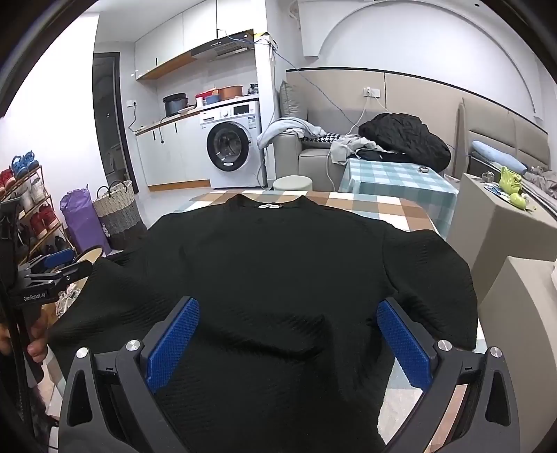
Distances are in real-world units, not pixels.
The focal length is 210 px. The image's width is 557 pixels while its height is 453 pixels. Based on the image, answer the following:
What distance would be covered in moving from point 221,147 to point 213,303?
2.096 m

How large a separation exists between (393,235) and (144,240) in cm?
52.3

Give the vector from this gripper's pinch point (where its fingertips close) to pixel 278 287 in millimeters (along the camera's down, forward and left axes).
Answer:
(27, 156, 13)

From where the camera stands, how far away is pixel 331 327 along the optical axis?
0.223m

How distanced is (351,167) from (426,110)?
1.833 meters

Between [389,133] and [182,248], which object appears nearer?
[182,248]

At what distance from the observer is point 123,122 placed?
6.163ft

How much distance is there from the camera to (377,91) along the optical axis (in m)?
1.867

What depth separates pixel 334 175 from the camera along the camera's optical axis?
163.3 centimetres

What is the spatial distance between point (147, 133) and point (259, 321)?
9.674ft

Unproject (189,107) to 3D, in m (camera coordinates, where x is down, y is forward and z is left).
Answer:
(-1.509, 1.872, 1.099)

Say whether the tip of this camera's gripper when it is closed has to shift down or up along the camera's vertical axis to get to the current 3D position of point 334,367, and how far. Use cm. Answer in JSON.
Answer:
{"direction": "down", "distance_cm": 9.0}

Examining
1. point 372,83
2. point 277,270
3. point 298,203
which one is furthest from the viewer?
point 372,83

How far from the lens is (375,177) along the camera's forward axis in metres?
1.041

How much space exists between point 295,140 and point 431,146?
113.1 centimetres

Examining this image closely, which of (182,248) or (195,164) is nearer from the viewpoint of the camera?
(182,248)

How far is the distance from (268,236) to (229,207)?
0.587 feet

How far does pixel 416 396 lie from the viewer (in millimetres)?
151

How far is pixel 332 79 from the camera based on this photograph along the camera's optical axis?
1.916 meters

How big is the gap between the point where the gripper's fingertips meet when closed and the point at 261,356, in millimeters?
113

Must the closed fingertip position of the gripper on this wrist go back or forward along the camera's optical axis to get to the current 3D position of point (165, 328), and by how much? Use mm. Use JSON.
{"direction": "back", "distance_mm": 51}

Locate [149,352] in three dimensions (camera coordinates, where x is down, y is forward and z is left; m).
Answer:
(0.043, 0.061, 0.053)

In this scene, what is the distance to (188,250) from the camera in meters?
0.370

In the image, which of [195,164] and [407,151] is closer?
[407,151]

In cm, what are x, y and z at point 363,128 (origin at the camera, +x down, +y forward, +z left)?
(-98.4, 158.6, -66.5)

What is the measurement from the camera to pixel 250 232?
42.0cm

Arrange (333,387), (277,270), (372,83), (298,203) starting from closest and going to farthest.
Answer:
1. (333,387)
2. (277,270)
3. (298,203)
4. (372,83)
